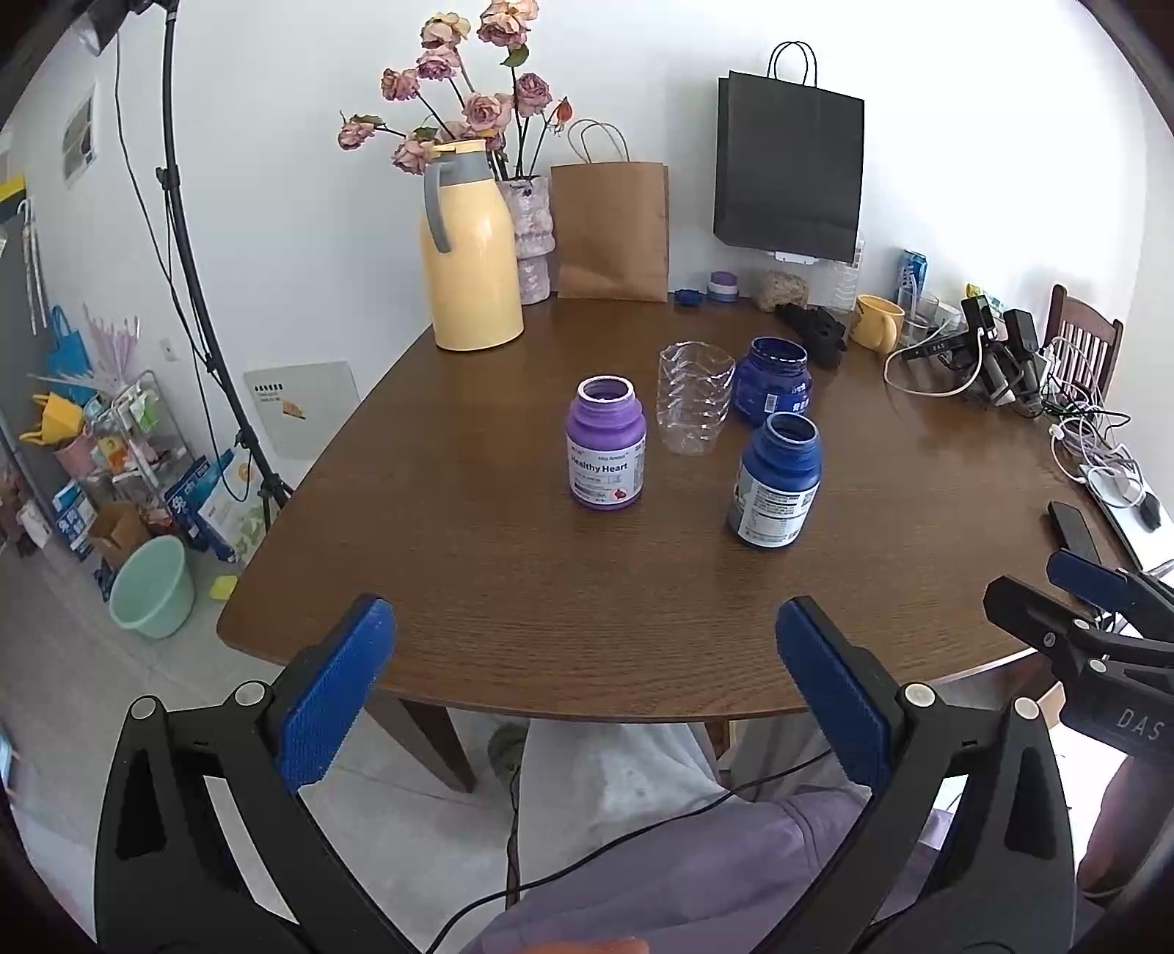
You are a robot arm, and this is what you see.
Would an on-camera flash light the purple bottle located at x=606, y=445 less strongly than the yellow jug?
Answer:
no
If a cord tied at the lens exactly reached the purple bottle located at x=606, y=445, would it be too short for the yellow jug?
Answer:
yes
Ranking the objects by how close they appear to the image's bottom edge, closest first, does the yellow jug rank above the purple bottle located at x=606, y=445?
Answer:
no
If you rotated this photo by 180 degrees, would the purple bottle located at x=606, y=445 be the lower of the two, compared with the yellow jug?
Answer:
no
